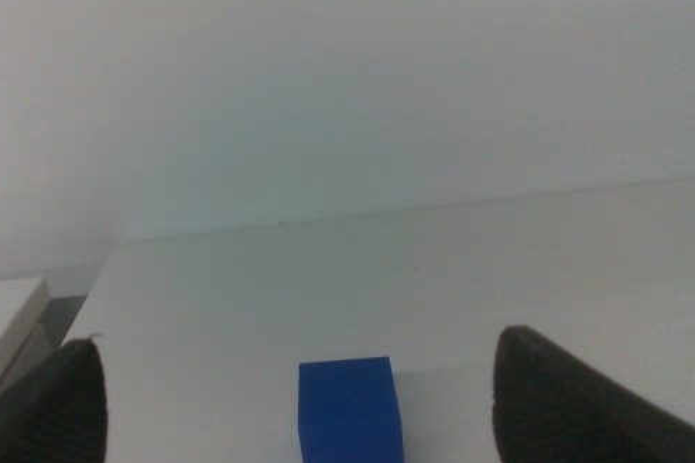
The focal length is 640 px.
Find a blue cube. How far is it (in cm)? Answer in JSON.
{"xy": [349, 414], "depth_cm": 31.6}
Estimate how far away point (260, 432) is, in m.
0.382
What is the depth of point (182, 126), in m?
0.605
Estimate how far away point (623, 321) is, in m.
0.428
